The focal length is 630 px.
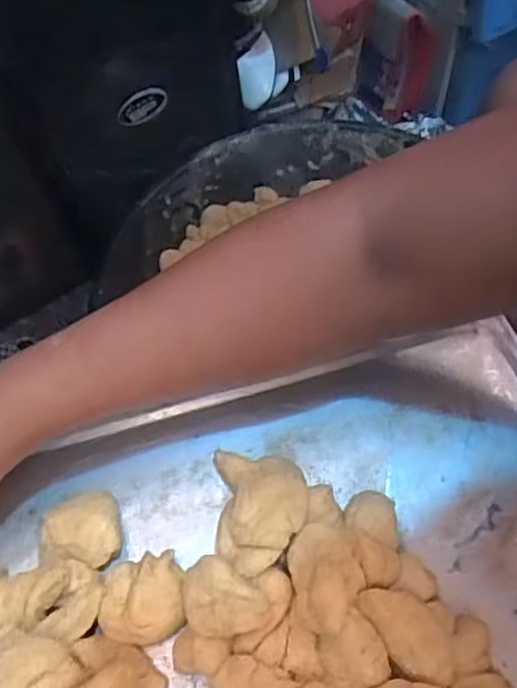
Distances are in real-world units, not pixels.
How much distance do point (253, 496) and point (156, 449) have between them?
0.08m

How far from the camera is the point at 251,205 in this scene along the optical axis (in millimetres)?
909

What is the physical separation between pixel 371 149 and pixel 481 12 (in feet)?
0.75

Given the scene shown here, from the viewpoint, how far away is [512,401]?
40.5 cm

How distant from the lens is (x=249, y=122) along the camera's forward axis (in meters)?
0.96

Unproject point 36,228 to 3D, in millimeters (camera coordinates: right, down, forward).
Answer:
(-292, -153, 830)

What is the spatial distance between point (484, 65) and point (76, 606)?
0.94 m

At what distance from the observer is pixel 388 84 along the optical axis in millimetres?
1036

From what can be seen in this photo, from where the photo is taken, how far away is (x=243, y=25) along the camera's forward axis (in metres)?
0.84

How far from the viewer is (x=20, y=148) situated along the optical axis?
0.76 m

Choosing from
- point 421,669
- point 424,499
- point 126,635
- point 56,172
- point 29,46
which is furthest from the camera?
point 56,172

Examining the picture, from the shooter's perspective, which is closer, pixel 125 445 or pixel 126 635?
pixel 126 635

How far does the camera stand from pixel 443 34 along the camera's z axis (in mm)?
897

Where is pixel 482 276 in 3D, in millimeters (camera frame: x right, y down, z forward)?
(107, -32, 297)

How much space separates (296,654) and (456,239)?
0.708 feet

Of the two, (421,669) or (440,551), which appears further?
(440,551)

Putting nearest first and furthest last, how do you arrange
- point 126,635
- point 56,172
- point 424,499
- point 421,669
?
point 421,669 < point 126,635 < point 424,499 < point 56,172

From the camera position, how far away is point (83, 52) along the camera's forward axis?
71.9cm

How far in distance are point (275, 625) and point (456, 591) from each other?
10.3cm

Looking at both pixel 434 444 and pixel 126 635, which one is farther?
pixel 434 444

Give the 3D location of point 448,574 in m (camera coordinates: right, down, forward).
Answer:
(0.105, 0.127, 0.352)

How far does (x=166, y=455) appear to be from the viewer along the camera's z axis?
1.307 ft

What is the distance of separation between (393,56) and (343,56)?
98mm
